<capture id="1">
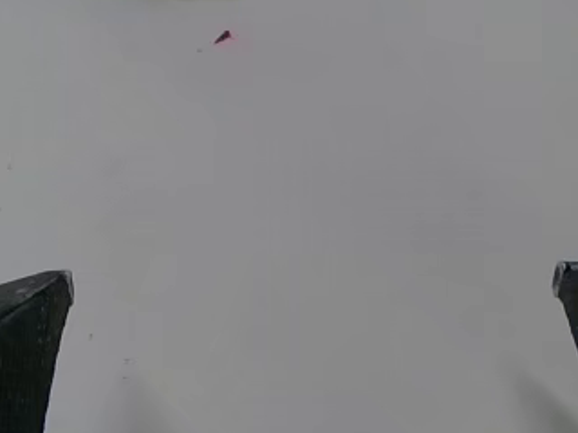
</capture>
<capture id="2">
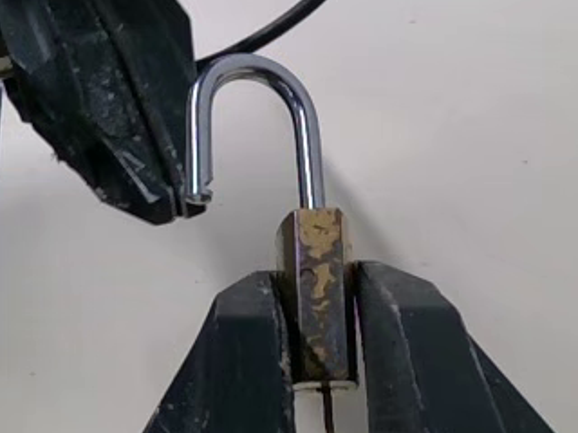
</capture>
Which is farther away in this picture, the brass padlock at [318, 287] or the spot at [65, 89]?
the spot at [65, 89]
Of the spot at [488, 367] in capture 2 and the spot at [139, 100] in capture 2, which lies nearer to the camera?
the spot at [488, 367] in capture 2
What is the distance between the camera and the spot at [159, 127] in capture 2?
105mm
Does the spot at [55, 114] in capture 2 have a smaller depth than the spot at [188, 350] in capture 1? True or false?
true
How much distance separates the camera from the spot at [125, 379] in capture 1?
138mm
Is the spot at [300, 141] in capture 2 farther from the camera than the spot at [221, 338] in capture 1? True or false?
false
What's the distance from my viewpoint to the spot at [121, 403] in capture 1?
134mm
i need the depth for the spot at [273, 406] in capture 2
68mm
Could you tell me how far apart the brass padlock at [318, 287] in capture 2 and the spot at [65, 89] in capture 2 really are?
53mm
